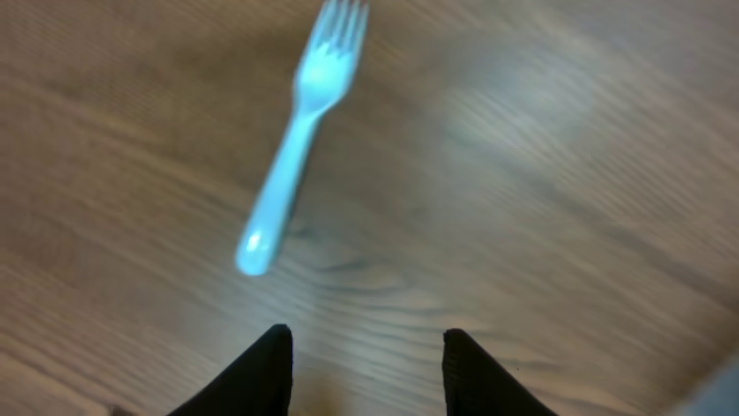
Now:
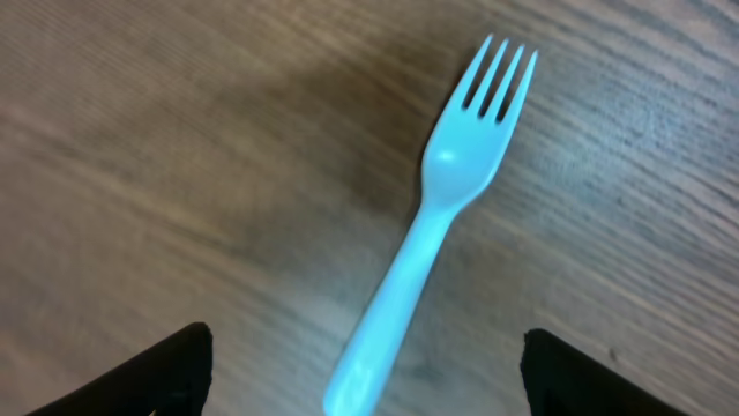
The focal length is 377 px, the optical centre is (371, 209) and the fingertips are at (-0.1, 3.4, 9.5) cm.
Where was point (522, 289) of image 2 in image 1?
[366, 170]
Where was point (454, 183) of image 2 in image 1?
[317, 95]
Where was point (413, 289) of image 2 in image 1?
[294, 170]
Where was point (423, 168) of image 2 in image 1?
[295, 86]
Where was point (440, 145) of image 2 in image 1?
[307, 69]
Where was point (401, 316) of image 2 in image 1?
[286, 187]
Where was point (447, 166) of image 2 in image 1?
[312, 85]
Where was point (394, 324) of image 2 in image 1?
[281, 196]
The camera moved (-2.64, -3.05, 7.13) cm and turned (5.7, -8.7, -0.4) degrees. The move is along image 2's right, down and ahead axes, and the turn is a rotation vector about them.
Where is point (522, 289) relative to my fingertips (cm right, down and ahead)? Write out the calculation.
In image 1: (366, 170)
Lens distortion: small
Without the rotation = (366, 170) rotated by (-5.7, 8.7, 0.4) degrees = (424, 208)
Disparity in x = 424 - 522 = -98 px
Pixels from centre = 424 - 371 = 53 px
Depth = (focal length * move right - pixels from centre * move ahead) / disparity = (377 * (-2.64) - 53 * 7.13) / (-98) = (-995.28 - 377.89) / (-98) = -1373.17 / (-98) = 14.0 cm
Right of the camera = (x - centre x) * depth / focal length = (522 - 371) * 14.0 / 377 = 5.6 cm
Down from the camera = (y - centre y) * depth / focal length = (289 - 209) * 14.0 / 377 = 3.0 cm
Offset = (right, down, depth) - fingertips = (5.6, 3.0, 14.0) - (-0.1, 3.4, 9.5) = (5.7, -0.4, 4.5) cm
Between the fingers? no
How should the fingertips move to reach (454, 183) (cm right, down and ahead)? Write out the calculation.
In image 1: (317, 95)
Lens distortion: small
Without the rotation = (317, 95) rotated by (-5.7, 8.7, 0.4) degrees = (376, 136)
Disparity in x = 376 - 454 = -78 px
Pixels from centre = 376 - 371 = 5 px
Depth = (focal length * move right - pixels from centre * move ahead) / disparity = (377 * (-2.64) - 5 * 7.13) / (-78) = (-995.28 - 35.65) / (-78) = -1030.93 / (-78) = 13.2 cm
Right of the camera = (x - centre x) * depth / focal length = (454 - 371) * 13.2 / 377 = 2.9 cm
Down from the camera = (y - centre y) * depth / focal length = (183 - 209) * 13.2 / 377 = -0.9 cm
Offset = (right, down, depth) - fingertips = (2.9, -0.9, 13.2) - (-0.1, 3.4, 9.5) = (3.0, -4.3, 3.7) cm
Between the fingers? no
